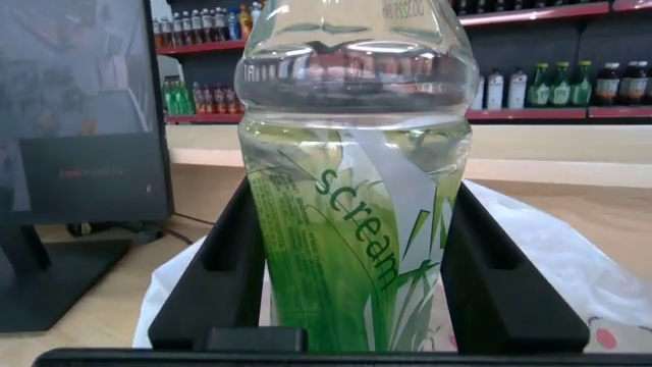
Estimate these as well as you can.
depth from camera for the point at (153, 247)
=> 0.57 m
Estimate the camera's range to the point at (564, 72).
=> 1.54 m
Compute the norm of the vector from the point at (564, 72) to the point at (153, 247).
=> 1.83 m
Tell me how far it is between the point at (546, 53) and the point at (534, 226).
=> 1.84 m
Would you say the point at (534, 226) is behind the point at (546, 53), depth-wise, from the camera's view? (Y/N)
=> N
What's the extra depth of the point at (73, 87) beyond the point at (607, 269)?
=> 0.20 m
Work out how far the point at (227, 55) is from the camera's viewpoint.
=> 1.90 m
